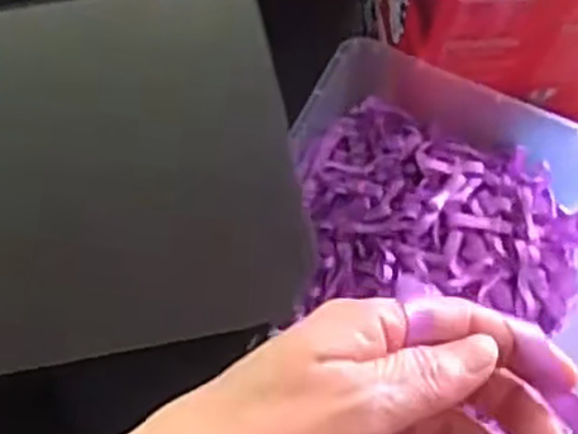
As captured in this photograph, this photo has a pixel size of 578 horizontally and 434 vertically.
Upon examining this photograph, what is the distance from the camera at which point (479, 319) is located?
274mm

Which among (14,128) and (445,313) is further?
(14,128)

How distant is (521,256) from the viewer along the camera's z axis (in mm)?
752

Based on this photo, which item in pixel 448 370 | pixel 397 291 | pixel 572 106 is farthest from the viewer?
pixel 572 106

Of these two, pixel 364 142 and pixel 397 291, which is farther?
pixel 364 142

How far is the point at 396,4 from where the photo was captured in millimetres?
857

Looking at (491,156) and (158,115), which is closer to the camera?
(158,115)

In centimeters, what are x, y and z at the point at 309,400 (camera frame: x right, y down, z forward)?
(0.6, 5.1, 23.4)

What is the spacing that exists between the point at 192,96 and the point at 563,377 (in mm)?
193

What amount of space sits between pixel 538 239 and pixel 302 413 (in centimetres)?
57.9

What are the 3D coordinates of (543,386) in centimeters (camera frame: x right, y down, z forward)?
(8.3, 5.5, 27.7)

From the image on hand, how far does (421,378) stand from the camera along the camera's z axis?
25.0 centimetres

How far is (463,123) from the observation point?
80.0cm

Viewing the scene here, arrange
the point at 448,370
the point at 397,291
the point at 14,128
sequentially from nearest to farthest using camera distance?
the point at 448,370
the point at 14,128
the point at 397,291

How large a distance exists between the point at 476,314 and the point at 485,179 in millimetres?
544

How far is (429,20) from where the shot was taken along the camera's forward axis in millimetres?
742

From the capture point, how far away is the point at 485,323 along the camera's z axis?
10.78 inches

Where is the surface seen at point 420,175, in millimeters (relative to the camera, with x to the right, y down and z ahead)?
(122, -39, 780)

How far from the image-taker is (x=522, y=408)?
0.282 meters

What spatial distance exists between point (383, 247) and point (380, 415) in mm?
505

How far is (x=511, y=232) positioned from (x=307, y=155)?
0.646ft

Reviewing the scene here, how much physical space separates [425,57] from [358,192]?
0.460ft

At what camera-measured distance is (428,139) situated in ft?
2.608
